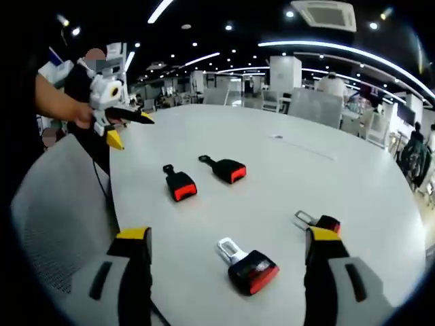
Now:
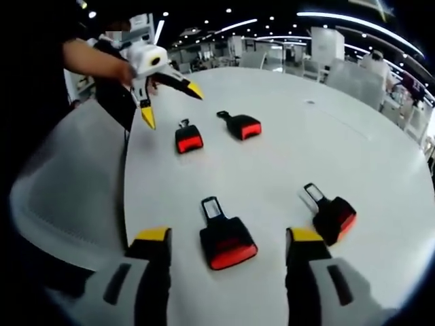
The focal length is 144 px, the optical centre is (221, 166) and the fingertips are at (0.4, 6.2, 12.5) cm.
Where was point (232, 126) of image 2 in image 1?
[217, 170]
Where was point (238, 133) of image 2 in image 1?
[227, 177]
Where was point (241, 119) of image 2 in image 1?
[227, 164]
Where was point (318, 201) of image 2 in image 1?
[309, 222]
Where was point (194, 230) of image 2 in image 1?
[221, 271]
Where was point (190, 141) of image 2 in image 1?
[185, 189]
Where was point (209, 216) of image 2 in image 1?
[229, 255]
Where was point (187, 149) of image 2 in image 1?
[183, 196]
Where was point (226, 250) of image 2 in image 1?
[256, 276]
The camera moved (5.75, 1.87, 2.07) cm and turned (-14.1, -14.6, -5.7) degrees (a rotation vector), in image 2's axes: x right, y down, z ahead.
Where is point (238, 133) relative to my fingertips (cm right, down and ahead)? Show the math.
Same point in image 1: (227, 177)
Lens distortion: small
With the camera's turn undone = (227, 177) rotated by (14.1, 14.6, 5.7) degrees = (266, 143)
Disparity in x = 266 − 238 = 28 px
Pixels from centre = 266 − 221 = 45 px
Depth = (focal length × move right − pixels from centre × move ahead) ÷ disparity = (144 × 5.75 − 45 × 2.07) ÷ 28 = (828 − 93.15) ÷ 28 = 734.85 ÷ 28 = 26.2 cm
Right of the camera ≈ 3.2 cm
Down from the camera ≈ -6.2 cm
From the fingertips = (right, down, depth) − fingertips = (3.2, -6.2, 26.2) − (0.4, 6.2, 12.5) = (2.8, -12.4, 13.7) cm
If I closed now, would that point be between the fingertips? no
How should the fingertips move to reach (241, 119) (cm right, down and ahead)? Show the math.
Same point in image 1: (227, 164)
Lens distortion: small
With the camera's turn undone = (227, 164) rotated by (14.1, 14.6, 5.7) degrees = (268, 129)
Disparity in x = 268 − 241 = 27 px
Pixels from centre = 268 − 221 = 47 px
Depth = (focal length × move right − pixels from centre × move ahead) ÷ disparity = (144 × 5.75 − 47 × 2.07) ÷ 27 = (828 − 97.29) ÷ 27 = 730.71 ÷ 27 = 27.1 cm
Right of the camera ≈ 3.9 cm
Down from the camera ≈ -9.2 cm
From the fingertips = (right, down, depth) − fingertips = (3.9, -9.2, 27.1) − (0.4, 6.2, 12.5) = (3.5, -15.4, 14.6) cm
If I closed now, would that point be between the fingertips? no
